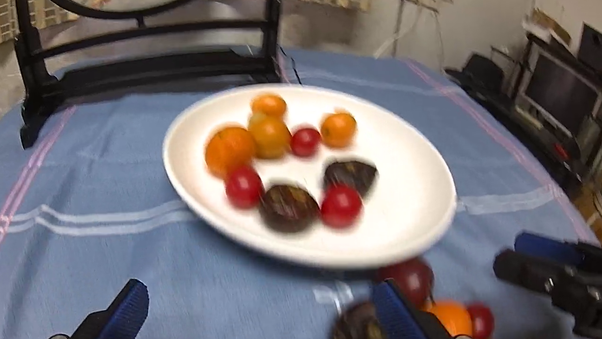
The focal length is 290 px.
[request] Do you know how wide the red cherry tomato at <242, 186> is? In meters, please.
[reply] 0.026 meters.
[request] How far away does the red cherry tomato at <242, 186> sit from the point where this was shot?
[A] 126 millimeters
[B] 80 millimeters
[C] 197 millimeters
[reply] C
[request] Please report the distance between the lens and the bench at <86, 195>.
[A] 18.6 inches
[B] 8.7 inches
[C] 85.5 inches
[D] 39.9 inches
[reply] B
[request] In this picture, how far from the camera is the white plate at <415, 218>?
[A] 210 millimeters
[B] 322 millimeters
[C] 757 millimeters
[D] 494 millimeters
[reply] A
